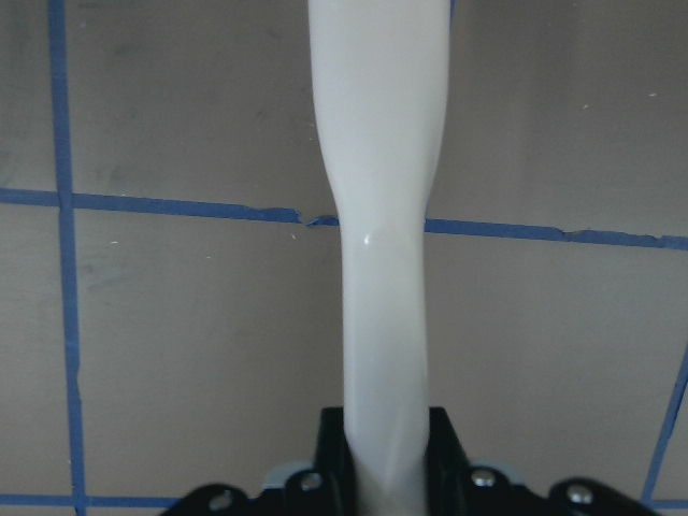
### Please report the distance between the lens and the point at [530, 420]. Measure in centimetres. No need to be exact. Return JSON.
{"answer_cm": 40}

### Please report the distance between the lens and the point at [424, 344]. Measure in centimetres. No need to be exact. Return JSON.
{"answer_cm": 13}

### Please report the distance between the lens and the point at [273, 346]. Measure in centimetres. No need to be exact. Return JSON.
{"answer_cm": 37}

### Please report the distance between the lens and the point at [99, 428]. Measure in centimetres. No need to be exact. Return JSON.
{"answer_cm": 37}

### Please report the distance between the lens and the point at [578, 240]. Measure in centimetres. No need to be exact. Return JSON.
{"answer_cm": 37}

